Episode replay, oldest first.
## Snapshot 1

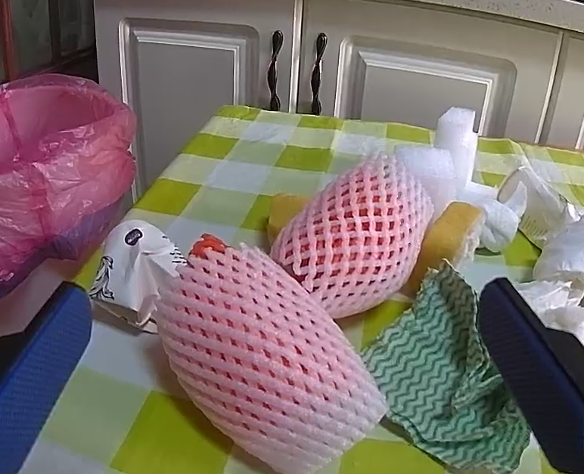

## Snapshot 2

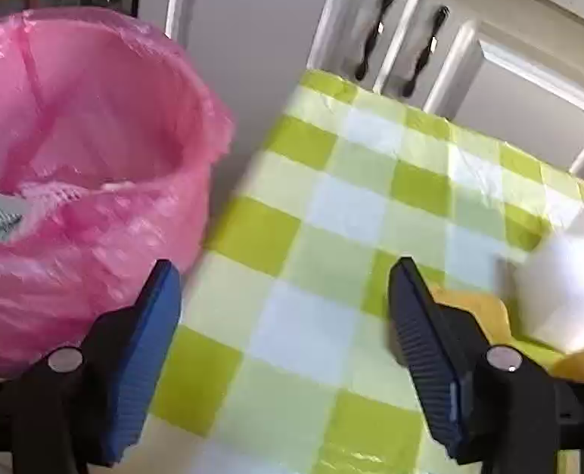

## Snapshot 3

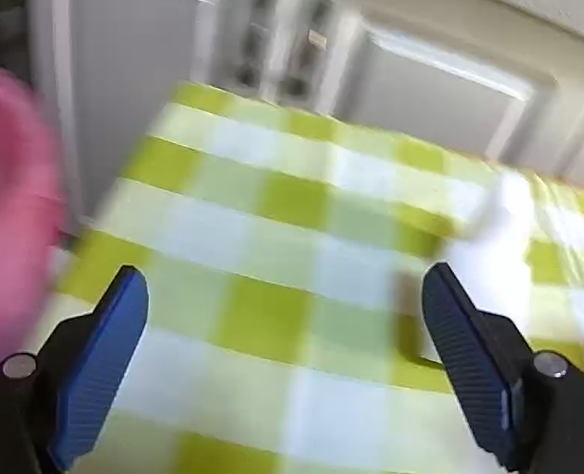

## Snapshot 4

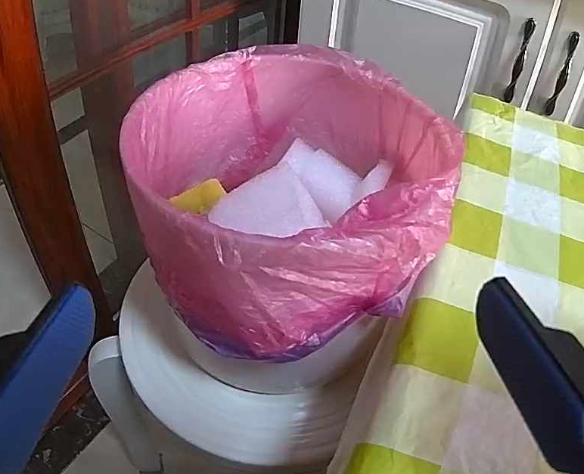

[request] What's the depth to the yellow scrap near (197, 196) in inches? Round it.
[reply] 14 inches
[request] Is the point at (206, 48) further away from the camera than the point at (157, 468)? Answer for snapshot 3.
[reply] Yep
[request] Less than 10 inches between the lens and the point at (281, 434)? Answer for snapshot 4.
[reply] Nope
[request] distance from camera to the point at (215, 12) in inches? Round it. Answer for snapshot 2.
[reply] 22 inches
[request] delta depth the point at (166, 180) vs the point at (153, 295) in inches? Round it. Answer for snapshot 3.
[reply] 3 inches
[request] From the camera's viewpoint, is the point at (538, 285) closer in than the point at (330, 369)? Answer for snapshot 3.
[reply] Nope
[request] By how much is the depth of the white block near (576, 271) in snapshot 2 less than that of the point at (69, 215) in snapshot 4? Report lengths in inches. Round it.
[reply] 13 inches
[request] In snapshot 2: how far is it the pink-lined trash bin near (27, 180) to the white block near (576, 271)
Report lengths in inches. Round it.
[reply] 18 inches
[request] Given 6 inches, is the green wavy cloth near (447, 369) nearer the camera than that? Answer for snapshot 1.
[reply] Nope
